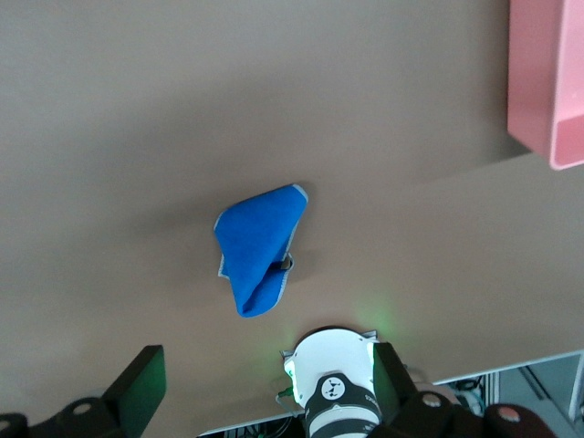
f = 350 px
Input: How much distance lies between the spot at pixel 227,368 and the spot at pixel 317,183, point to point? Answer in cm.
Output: Somewhere around 42.8 cm.
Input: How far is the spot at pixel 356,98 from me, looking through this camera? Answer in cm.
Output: Estimated at 44.2 cm.
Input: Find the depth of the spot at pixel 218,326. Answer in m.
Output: It's roughly 0.634 m from the lens.
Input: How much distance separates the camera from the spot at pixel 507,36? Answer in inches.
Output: I'd say 16.3 in.
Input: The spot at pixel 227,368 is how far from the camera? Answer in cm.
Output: I'd estimate 69.5 cm.
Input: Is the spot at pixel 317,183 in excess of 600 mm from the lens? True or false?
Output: False
